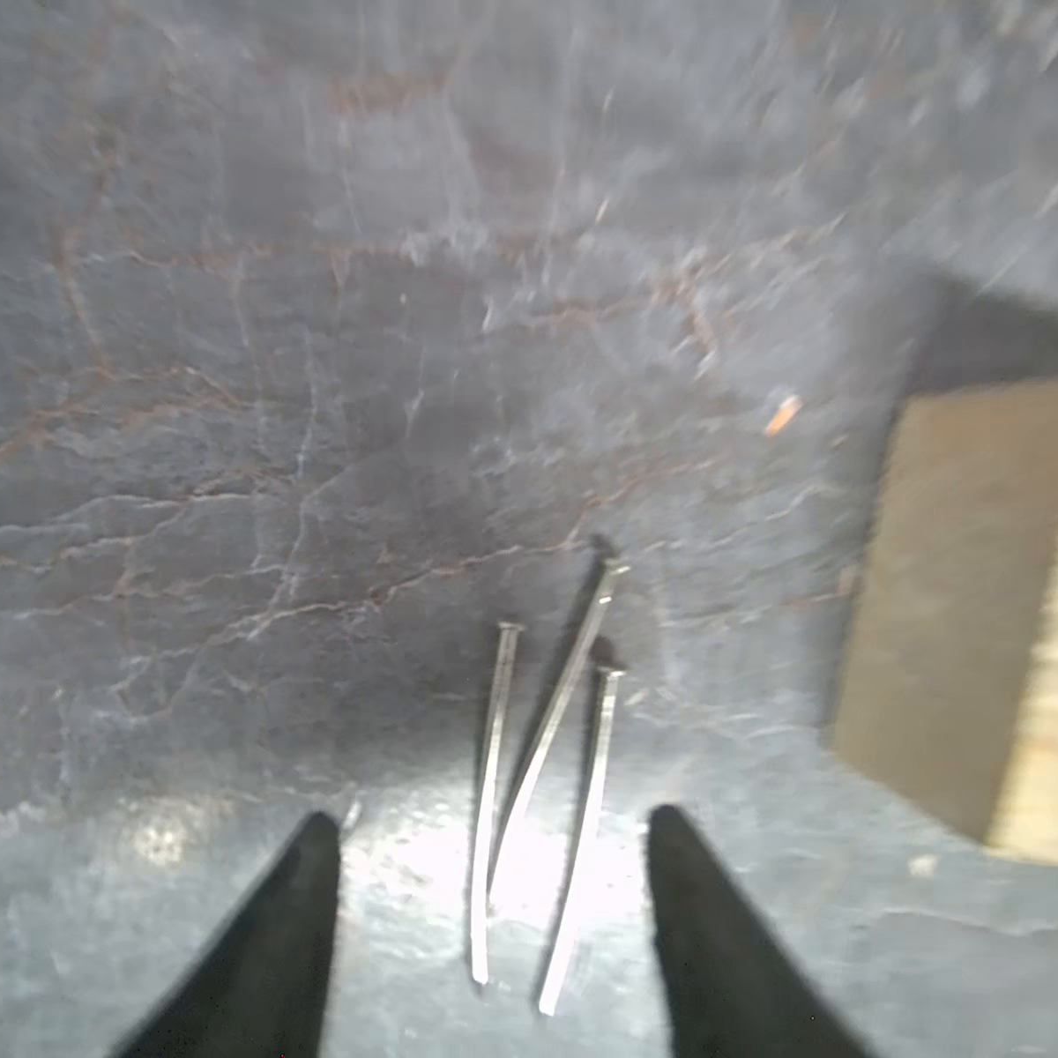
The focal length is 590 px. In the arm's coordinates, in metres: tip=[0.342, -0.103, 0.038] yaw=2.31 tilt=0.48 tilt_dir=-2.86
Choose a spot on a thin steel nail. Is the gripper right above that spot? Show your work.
Thin steel nail: at (509, 629)
Spot straight below the gripper: (462, 775)
Offset right in the picture: about 0.010 m
Offset up in the picture: about 0.027 m
Picture right, in the arm's axes = (cos(yaw), sin(yaw)) = (cos(2.31), sin(2.31)) = (-0.674, 0.739)
Picture up, in the arm's axes = (-sin(yaw), cos(yaw)) = (-0.739, -0.674)
Move = offset right * picture right + offset up * picture up = 0.010 * (-0.674, 0.739) + 0.027 * (-0.739, -0.674) = (-0.027, -0.011) m
Target = tip + move = (0.342, -0.103) + (-0.027, -0.011) = (0.315, -0.114) m
Length of the move = sqrt((-0.027)^2 + (-0.011)^2) = 0.029 m
Lined up (within 0.02 m)? 0.029 >= 0.02, so no
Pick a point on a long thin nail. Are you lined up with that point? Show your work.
Long thin nail: at (614, 567)
Spot straight below the gripper: (462, 775)
Offset right in the picture: about 0.032 m
Offset up in the picture: about 0.038 m
Picture right, in the arm's axes = (cos(yaw), sin(yaw)) = (cos(2.31), sin(2.31)) = (-0.674, 0.739)
Picture up, in the arm's axes = (-sin(yaw), cos(yaw)) = (-0.739, -0.674)
Move = offset right * picture right + offset up * picture up = 0.032 * (-0.674, 0.739) + 0.038 * (-0.739, -0.674) = (-0.050, -0.002) m
Target = tip + move = (0.342, -0.103) + (-0.050, -0.002) = (0.292, -0.105) m
Length of the move = sqrt((-0.050)^2 + (-0.002)^2) = 0.050 m
Lined up (within 0.02 m)? 0.050 >= 0.02, so no
